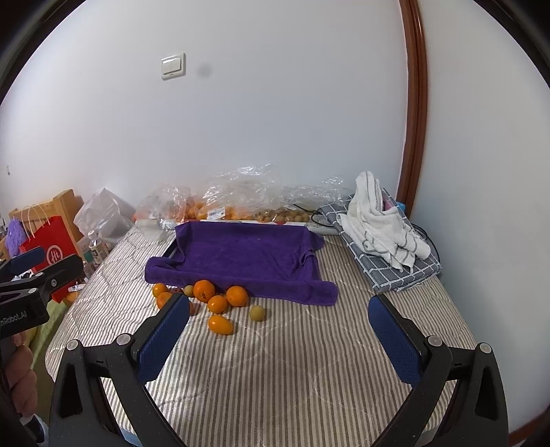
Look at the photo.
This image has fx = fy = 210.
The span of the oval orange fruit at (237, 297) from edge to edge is 41mm.
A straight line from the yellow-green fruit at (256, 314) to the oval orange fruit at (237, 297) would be 48mm long.
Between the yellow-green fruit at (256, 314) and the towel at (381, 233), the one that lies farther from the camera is the towel.
